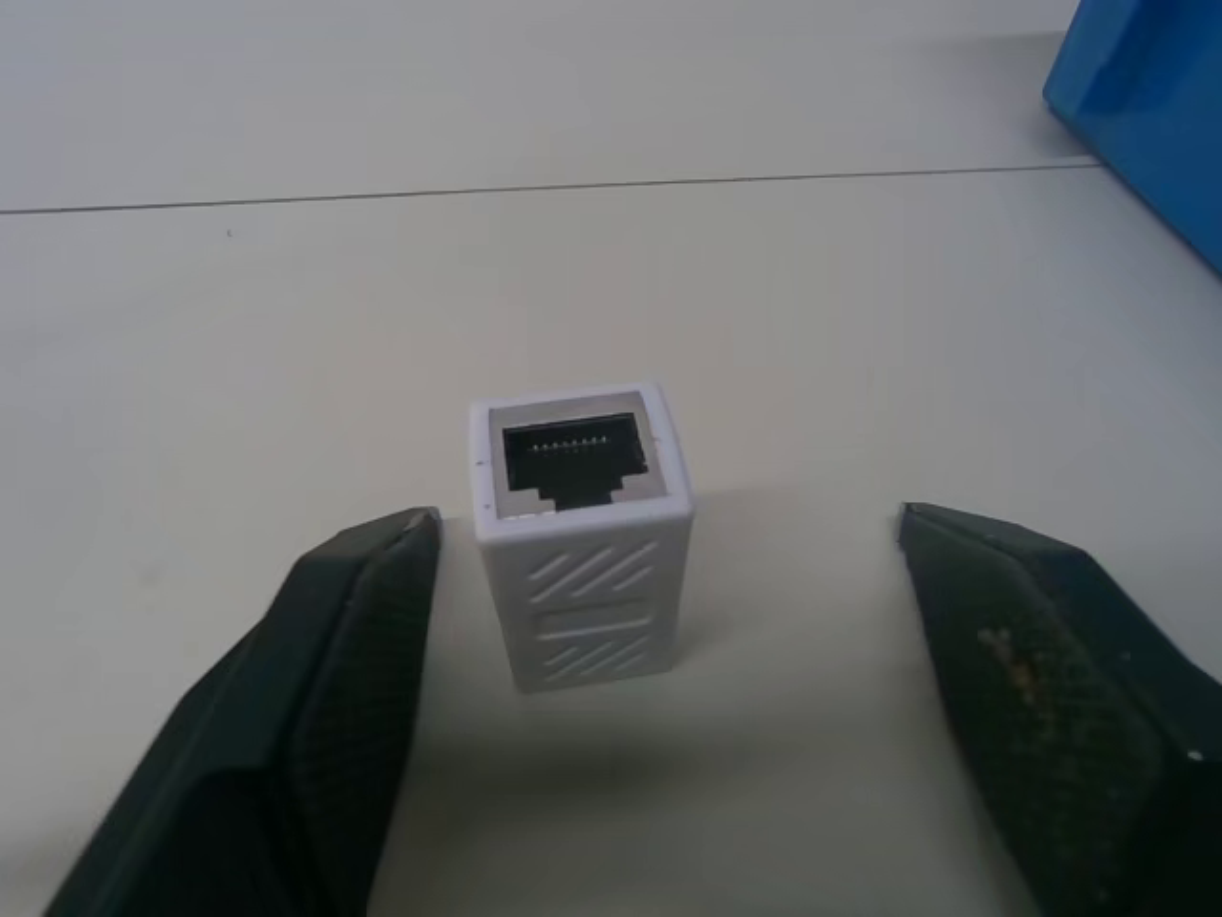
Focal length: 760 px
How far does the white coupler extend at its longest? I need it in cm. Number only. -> 3.7
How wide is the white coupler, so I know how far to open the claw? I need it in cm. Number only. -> 2.2
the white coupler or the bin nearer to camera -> white coupler
